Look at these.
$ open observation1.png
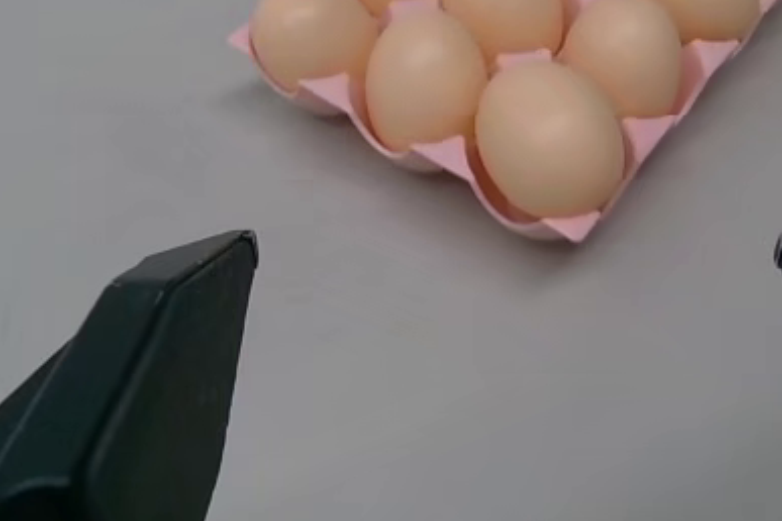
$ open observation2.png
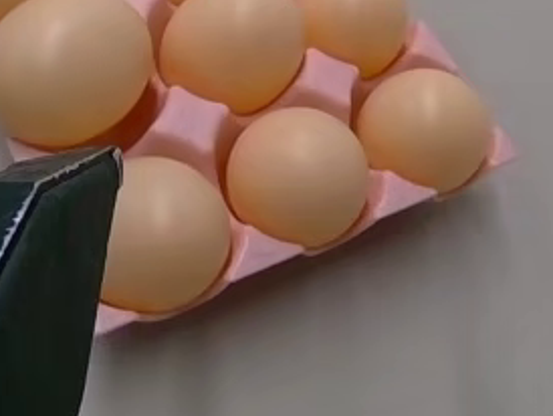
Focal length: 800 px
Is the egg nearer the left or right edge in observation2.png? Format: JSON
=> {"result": "left"}
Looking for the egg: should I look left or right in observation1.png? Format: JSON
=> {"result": "right"}
